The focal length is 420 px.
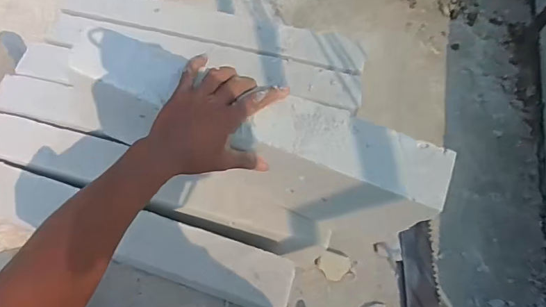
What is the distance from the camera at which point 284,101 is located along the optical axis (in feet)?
1.609

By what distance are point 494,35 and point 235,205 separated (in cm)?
88.0

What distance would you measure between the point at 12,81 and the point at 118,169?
453 mm

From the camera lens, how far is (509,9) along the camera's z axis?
4.114ft

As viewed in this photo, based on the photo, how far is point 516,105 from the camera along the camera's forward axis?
109.8 centimetres

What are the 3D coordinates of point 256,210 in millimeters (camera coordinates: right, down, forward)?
(-30, 90, 657)

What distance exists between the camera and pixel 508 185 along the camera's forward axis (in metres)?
0.995

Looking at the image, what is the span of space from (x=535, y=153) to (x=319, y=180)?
0.764 m

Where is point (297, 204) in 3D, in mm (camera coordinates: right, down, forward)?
(30, 72, 601)

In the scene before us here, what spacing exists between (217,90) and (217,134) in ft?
0.223

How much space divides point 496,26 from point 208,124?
103.8 cm

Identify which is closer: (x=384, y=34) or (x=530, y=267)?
(x=530, y=267)

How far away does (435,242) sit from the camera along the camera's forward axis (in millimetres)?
903

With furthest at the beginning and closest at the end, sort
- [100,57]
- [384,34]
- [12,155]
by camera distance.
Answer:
[384,34], [12,155], [100,57]

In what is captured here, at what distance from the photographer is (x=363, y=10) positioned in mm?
1181

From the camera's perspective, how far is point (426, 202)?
18.28 inches

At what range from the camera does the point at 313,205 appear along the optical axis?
0.589 meters

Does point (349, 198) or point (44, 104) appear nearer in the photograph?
point (349, 198)

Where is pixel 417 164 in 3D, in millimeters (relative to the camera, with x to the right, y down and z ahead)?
(152, 13, 483)

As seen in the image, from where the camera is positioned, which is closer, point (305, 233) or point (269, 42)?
point (305, 233)

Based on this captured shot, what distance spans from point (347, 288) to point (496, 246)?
326 millimetres

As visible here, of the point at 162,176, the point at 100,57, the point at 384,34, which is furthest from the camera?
the point at 384,34

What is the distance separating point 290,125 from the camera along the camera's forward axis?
486mm
